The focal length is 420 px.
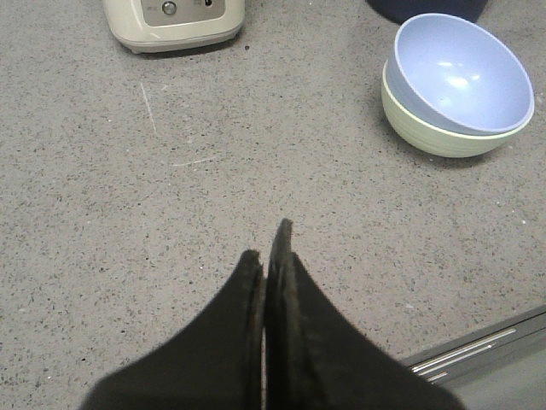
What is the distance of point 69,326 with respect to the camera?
0.29m

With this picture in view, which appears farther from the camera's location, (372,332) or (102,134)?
(102,134)

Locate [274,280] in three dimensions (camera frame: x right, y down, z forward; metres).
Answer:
(0.000, 0.024, 0.109)

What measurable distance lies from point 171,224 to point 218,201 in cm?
4.4

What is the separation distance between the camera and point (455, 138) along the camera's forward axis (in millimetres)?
343

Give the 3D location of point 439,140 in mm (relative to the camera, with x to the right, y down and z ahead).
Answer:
(138, -39, 351)

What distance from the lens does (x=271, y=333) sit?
0.10 m

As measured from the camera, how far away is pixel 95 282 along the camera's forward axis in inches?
12.29

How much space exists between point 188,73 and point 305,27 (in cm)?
16.3

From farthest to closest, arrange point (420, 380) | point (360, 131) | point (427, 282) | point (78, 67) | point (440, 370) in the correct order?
point (78, 67), point (360, 131), point (427, 282), point (440, 370), point (420, 380)

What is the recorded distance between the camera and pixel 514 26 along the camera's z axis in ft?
1.80

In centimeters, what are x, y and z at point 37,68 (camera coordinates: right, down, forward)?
(-24.9, -12.6, 45.0)

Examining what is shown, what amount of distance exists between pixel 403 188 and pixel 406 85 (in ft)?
0.30

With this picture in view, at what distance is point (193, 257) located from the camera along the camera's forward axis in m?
0.33

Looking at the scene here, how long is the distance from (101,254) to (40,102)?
0.19 m

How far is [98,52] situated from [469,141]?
0.39 m

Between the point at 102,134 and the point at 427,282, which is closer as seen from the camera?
the point at 427,282

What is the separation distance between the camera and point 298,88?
45.3 cm

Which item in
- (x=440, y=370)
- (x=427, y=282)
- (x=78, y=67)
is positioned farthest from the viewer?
(x=78, y=67)

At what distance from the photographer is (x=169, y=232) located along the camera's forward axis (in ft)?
1.11

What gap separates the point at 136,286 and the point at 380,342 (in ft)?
0.59

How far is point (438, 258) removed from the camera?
0.34 metres

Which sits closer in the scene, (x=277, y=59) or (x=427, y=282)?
(x=427, y=282)
